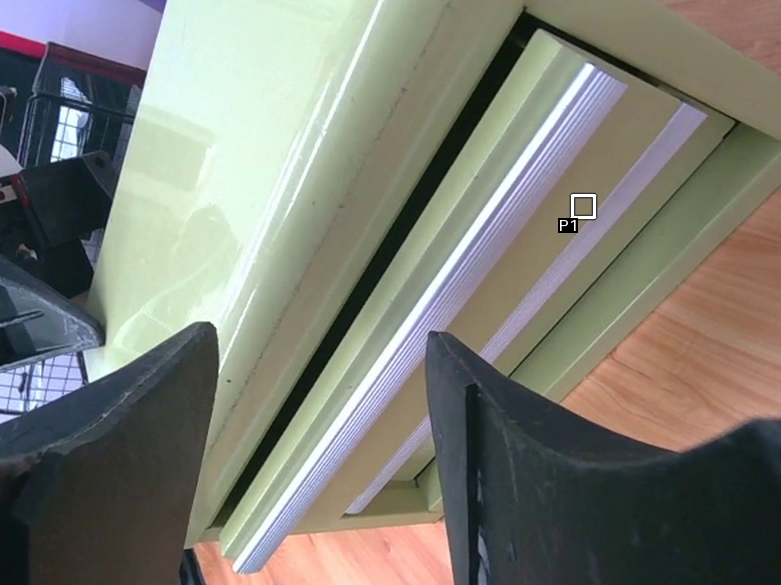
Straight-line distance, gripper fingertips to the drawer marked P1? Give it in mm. 93
